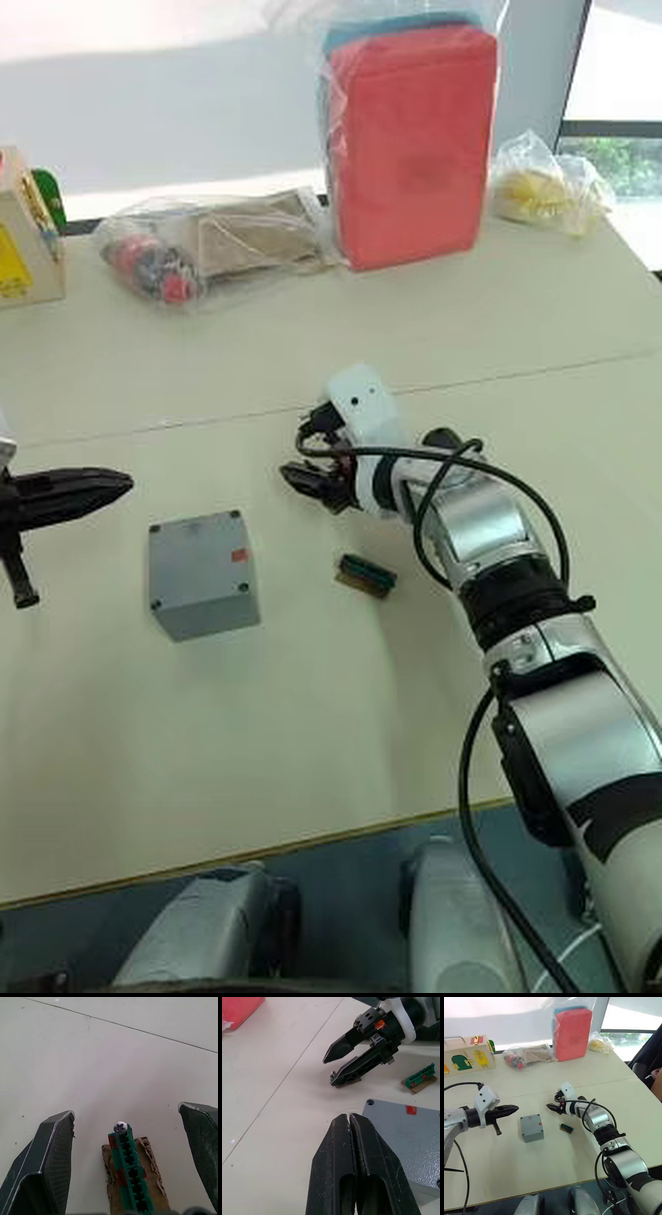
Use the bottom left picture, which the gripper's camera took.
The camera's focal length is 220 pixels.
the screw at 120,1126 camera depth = 104 millimeters.
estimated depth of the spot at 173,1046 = 156 millimeters.
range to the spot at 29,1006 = 202 millimeters.
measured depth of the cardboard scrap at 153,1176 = 100 millimeters.
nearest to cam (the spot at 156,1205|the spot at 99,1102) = The spot at 156,1205.
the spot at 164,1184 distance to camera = 102 millimeters.
